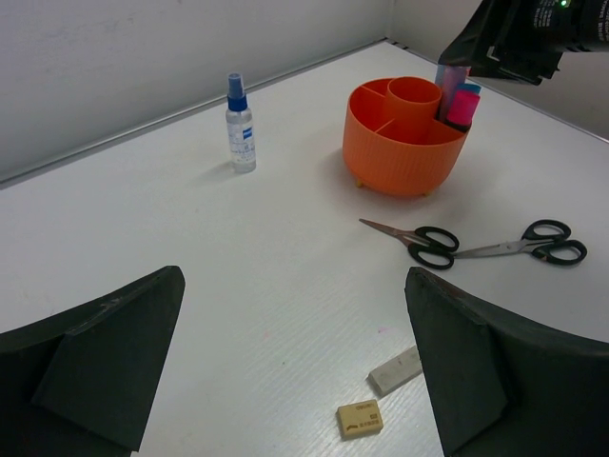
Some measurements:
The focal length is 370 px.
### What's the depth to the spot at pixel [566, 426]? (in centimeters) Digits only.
6.1

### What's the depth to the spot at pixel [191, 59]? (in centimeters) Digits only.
59.5

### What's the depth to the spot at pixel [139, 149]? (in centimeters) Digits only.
51.8

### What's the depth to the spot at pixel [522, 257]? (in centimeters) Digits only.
42.0

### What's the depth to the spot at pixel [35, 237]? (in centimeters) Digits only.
41.1

